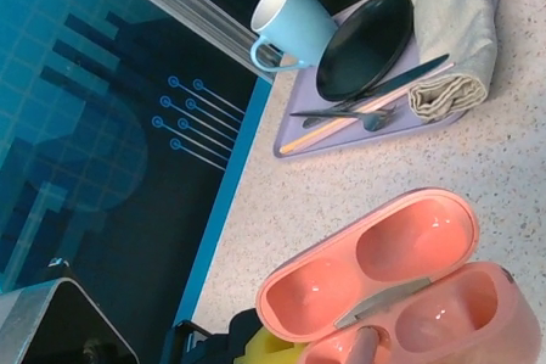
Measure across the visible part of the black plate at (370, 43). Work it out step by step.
Physical span: about 14.7 cm
Opposite edges: (319, 93), (410, 1)
Span in the image = sqrt((410 - 319)^2 + (93 - 1)^2) = 129 px
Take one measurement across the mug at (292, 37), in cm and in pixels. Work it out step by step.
Physical span: about 11.2 cm
Opposite edges: (258, 5), (318, 62)
Span in the image = sqrt((318 - 258)^2 + (62 - 5)^2) = 83 px
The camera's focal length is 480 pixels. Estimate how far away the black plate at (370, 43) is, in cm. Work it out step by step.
Depth = focal length * physical span / span in the image = 480 * 14.7 / 129 = 54.7 cm
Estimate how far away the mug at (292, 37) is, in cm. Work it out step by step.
Depth = focal length * physical span / span in the image = 480 * 11.2 / 83 = 64.8 cm
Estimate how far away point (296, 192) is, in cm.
60.7
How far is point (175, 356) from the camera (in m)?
0.177
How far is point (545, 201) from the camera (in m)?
0.349
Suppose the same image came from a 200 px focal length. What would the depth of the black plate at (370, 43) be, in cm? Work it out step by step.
Depth = focal length * physical span / span in the image = 200 * 14.7 / 129 = 22.8 cm
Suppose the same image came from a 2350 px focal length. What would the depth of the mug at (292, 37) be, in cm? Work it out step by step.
Depth = focal length * physical span / span in the image = 2350 * 11.2 / 83 = 317.1 cm
